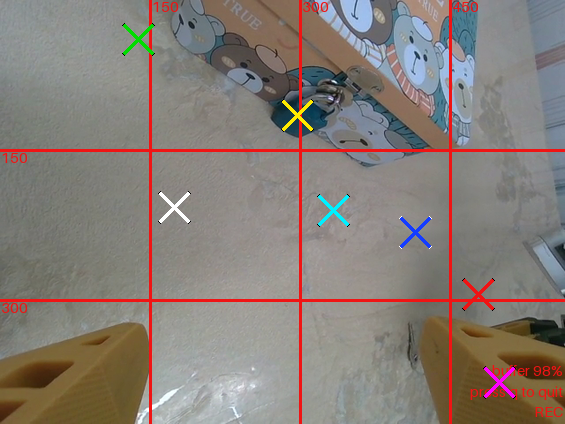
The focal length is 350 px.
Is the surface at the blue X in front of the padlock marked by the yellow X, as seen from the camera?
no
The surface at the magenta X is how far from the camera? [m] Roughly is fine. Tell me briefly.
Somewhere near 0.06 m.
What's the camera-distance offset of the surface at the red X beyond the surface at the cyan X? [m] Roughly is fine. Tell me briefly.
Just about 0.11 m.
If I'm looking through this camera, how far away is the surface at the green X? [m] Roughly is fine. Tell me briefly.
That's 0.17 m.
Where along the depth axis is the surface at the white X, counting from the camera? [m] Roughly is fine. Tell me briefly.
Close to 0.17 m.
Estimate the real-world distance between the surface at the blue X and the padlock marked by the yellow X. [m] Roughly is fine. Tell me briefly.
Approximately 0.16 m.
